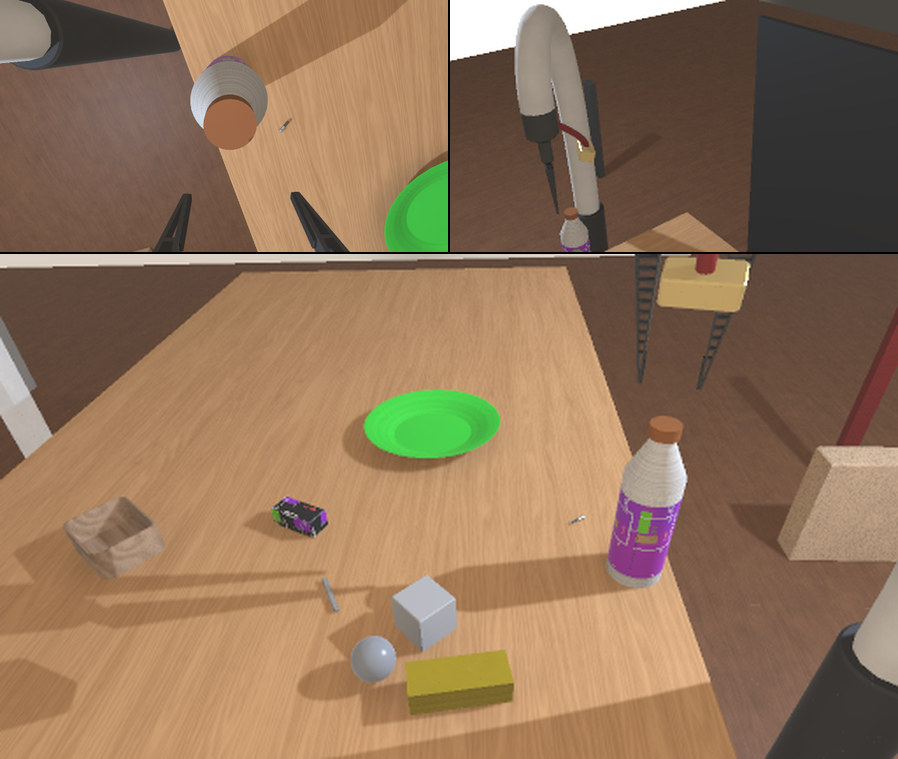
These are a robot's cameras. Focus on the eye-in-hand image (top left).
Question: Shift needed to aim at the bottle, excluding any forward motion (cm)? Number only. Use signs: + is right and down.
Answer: (-1, -4)

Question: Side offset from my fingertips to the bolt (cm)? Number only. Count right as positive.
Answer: 8

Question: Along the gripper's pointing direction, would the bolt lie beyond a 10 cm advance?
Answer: yes

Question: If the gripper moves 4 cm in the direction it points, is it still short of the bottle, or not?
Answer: no

